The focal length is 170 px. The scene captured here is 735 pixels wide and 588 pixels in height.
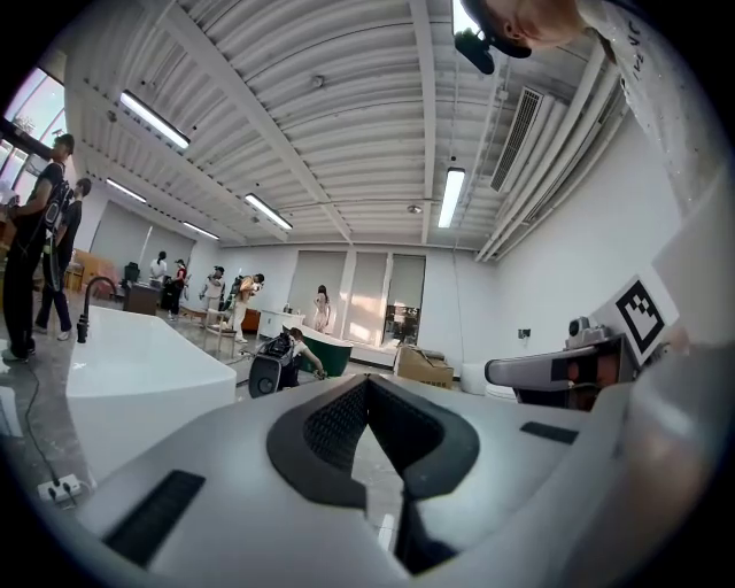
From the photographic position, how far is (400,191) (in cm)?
252.1

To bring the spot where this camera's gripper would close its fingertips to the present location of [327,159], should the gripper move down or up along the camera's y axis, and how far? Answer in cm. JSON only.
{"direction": "up", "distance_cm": 190.5}

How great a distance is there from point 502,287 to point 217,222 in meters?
7.361

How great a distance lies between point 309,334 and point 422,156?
309.5cm

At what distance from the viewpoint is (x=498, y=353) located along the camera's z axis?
2.702 meters

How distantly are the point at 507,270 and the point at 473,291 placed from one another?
2.677ft

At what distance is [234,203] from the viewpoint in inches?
115.52

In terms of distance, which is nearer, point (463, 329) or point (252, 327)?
point (463, 329)

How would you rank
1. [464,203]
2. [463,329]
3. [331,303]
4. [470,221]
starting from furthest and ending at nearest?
[331,303]
[463,329]
[470,221]
[464,203]

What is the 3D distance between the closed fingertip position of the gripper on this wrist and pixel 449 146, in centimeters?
245.7

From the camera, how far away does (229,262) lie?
537.5cm

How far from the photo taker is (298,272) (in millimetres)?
4671

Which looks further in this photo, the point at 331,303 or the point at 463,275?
the point at 331,303

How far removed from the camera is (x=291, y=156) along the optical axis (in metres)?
1.862

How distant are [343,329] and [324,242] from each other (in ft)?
7.855

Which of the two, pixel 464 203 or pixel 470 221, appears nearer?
pixel 464 203

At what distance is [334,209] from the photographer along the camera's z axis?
3.221 meters

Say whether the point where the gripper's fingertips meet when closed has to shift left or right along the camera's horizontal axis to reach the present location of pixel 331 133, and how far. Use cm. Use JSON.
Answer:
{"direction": "left", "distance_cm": 42.4}

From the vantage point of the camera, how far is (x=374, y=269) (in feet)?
13.712

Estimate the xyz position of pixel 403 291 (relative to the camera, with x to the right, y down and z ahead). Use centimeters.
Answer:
(87.1, 0.6, 393.0)

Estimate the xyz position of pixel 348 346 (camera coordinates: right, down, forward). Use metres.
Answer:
(-0.274, 0.878, 2.657)

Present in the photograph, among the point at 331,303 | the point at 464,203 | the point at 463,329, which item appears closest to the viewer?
the point at 464,203

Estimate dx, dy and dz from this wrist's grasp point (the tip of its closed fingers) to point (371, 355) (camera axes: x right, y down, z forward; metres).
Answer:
(0.117, 1.374, 3.570)

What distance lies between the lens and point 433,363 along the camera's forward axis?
92.85 inches

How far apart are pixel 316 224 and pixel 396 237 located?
195.1 centimetres

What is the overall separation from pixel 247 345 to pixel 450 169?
14.851 ft

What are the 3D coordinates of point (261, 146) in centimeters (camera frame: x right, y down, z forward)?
(-146.8, -203.4, 178.5)
